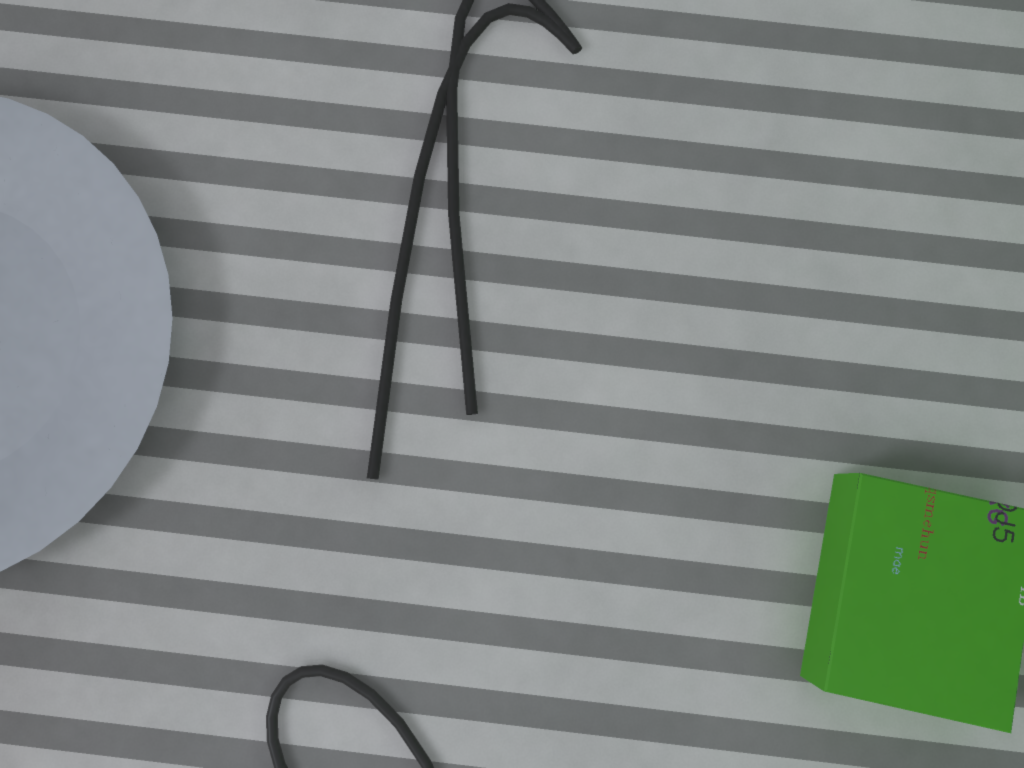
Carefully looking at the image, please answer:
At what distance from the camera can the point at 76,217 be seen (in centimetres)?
35.7

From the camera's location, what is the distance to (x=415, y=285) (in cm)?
36.4

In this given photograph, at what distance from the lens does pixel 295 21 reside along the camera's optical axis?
0.379 meters

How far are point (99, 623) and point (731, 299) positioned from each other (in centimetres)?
30.1

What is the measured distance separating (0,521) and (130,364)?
0.081 m

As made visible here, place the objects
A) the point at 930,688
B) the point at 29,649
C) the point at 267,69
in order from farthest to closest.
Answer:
the point at 267,69, the point at 29,649, the point at 930,688

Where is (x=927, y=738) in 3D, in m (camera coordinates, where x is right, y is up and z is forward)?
(0.170, -0.145, 0.340)

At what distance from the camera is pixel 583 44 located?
37.8 cm

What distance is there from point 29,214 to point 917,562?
0.396m

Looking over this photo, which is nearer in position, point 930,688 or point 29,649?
point 930,688

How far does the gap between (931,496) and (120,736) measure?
0.340m

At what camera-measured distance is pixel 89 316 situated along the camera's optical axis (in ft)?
1.167

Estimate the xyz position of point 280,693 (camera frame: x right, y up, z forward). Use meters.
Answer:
(-0.094, -0.126, 0.338)

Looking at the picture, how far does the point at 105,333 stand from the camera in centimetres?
35.2

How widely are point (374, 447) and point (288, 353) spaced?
5.7cm

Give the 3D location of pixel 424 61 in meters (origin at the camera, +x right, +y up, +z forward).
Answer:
(-0.040, 0.146, 0.377)

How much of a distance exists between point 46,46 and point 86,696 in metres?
0.287

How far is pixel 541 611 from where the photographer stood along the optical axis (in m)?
0.346

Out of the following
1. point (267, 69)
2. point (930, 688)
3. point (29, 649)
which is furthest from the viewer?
point (267, 69)

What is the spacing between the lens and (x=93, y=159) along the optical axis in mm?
352

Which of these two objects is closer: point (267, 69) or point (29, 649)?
point (29, 649)

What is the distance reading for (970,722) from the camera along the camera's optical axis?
1.029 ft

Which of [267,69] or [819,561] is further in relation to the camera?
[267,69]
